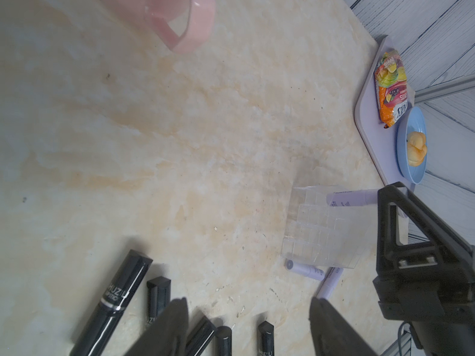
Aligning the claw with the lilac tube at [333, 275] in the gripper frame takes 16 cm to the right and 20 cm down.
